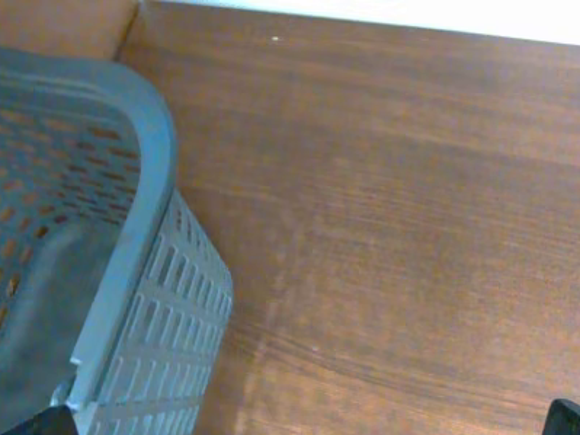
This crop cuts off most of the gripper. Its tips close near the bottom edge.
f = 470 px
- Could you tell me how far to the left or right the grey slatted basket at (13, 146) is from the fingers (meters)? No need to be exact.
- 0.24 m to the left.
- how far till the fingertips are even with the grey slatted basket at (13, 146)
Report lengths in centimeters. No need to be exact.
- 31 cm or so.
